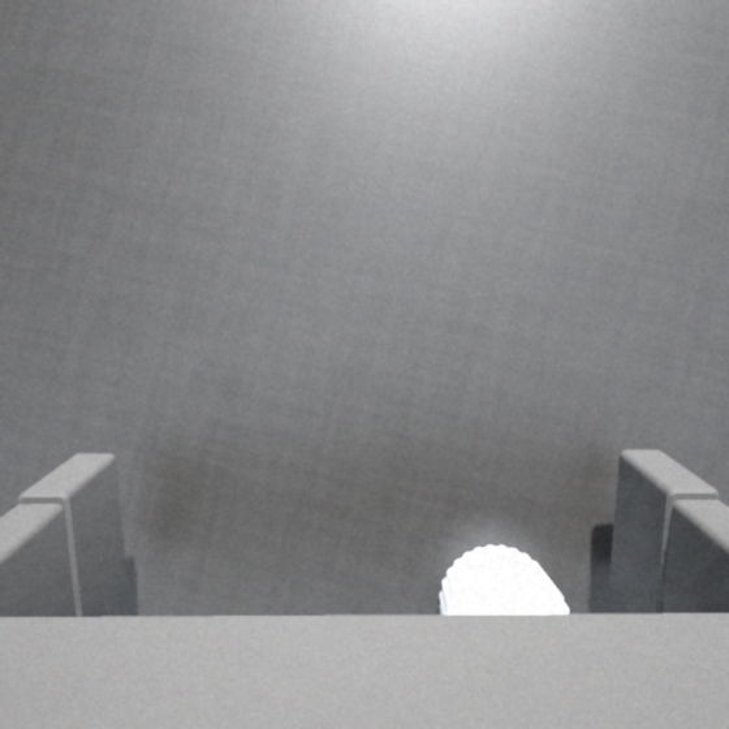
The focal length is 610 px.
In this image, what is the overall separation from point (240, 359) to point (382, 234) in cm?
3.7

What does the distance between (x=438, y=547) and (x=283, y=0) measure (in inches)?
4.37

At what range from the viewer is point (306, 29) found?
119 mm

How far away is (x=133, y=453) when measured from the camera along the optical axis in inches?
4.67

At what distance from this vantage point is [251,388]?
0.118m

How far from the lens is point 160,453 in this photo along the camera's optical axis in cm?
11.8

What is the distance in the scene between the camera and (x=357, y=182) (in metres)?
0.118

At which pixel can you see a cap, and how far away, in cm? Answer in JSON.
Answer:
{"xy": [499, 585], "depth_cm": 10.1}

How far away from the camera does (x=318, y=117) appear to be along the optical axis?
4.67 inches

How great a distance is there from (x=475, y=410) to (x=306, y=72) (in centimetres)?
7.4

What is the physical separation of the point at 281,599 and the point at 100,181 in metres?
0.090

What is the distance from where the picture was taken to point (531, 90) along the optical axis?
11.6 centimetres

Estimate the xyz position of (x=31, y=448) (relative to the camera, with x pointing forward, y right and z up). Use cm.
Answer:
(12.0, -6.6, -1.7)

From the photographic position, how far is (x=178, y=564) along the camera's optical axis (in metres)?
0.117

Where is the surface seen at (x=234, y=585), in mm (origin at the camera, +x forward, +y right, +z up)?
(116, -25, -42)
